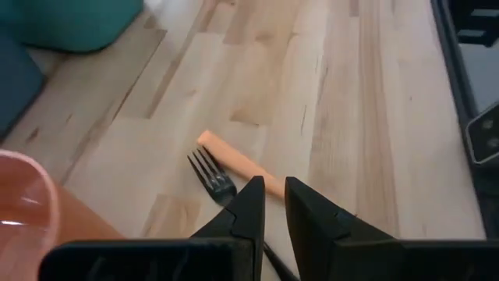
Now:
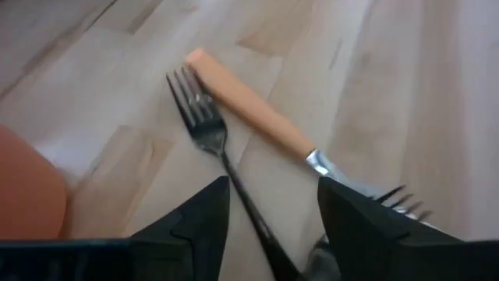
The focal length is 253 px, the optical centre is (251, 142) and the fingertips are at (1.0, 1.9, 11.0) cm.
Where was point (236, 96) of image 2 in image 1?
[240, 165]
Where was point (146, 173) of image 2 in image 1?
[185, 229]
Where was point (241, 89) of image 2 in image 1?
[241, 158]
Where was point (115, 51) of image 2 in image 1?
[140, 136]
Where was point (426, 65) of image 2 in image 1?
[366, 118]
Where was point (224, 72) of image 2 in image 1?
[227, 146]
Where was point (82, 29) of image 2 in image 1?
[108, 120]
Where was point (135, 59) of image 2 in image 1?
[156, 141]
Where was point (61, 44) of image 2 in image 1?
[95, 135]
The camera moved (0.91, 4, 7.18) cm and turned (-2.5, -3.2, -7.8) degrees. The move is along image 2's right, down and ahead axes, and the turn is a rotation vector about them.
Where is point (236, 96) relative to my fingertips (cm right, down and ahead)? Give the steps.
Match in image 1: (240, 165)
Lens distortion: small
Corrected for the turn = (240, 165) rotated by (2.5, 3.2, 7.8) degrees = (252, 153)
Disparity in y = 153 − 96 = 57 px
Pixels from centre = 153 − 142 = 11 px
Depth = (focal length × move down − pixels from centre × move ahead) ÷ disparity = (253 × 4 − 11 × 7.18) ÷ 57 = (1012 − 78.98) ÷ 57 = 933.02 ÷ 57 = 16.4 cm
Right of the camera = (x − centre x) × depth ÷ focal length = (236 − 251) × 16.4 ÷ 253 = -1.0 cm
Down from the camera = (y − centre y) × depth ÷ focal length = (96 − 142) × 16.4 ÷ 253 = -3.0 cm
Offset = (right, down, depth) − fingertips = (-1.0, -3.0, 16.4) − (1.0, 1.9, 11.0) = (-2.0, -4.9, 5.4) cm
Between the fingers? no
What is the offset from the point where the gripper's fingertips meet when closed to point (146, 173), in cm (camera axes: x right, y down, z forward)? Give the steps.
Match in image 1: (185, 229)
Lens distortion: small
Corrected for the turn = (185, 229) rotated by (2.5, 3.2, 7.8) degrees = (191, 207)
Disparity in x = 191 − 146 = 45 px
Pixels from centre = 191 − 251 = -60 px
Depth = (focal length × move right − pixels from centre × move ahead) ÷ disparity = (253 × 0.91 − (-60) × 7.18) ÷ 45 = (230.23 − (-430.8)) ÷ 45 = 661.03 ÷ 45 = 14.7 cm
Right of the camera = (x − centre x) × depth ÷ focal length = (146 − 251) × 14.7 ÷ 253 = -6.1 cm
Down from the camera = (y − centre y) × depth ÷ focal length = (173 − 142) × 14.7 ÷ 253 = 1.8 cm
Offset = (right, down, depth) − fingertips = (-6.1, 1.8, 14.7) − (1.0, 1.9, 11.0) = (-7.1, -0.1, 3.7) cm
Between the fingers? no
